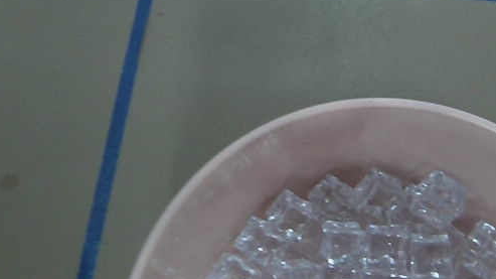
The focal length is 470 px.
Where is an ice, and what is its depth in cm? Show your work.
Pixel: (343, 237)
Edges: (322, 243), (364, 243)
Apparent size = 364 - 322 = 42 px
Real size ≈ 2.1 cm
Depth = focal length · real size / apparent size = 470 · 2.1 / 42 = 23.5 cm
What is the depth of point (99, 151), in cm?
28.7
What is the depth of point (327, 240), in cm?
23.5
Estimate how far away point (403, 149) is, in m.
0.221
